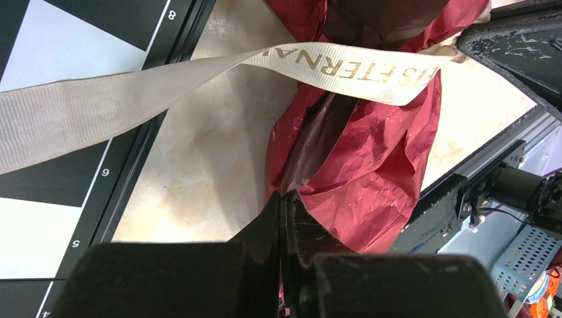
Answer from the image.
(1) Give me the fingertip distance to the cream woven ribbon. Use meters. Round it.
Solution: 0.10 m.
